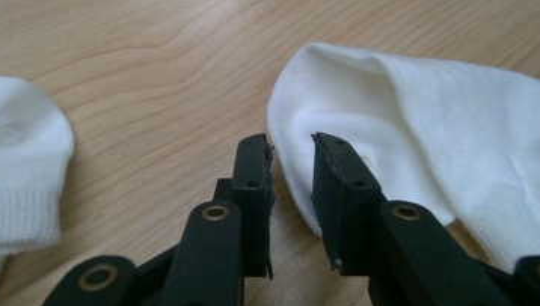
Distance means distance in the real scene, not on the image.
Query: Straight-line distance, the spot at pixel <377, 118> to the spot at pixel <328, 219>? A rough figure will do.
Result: Around 4 cm.
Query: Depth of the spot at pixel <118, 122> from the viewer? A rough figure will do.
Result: Around 12 cm.
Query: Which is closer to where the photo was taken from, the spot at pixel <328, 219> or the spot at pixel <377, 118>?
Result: The spot at pixel <328, 219>.
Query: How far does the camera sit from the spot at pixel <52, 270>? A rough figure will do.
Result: Around 10 cm.
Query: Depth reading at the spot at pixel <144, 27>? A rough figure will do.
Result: Around 15 cm.
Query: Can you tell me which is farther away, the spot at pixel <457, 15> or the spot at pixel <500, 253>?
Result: The spot at pixel <457, 15>.
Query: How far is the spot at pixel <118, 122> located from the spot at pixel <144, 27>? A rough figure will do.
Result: Around 6 cm.
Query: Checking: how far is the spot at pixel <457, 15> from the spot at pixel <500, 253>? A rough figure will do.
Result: Around 13 cm.
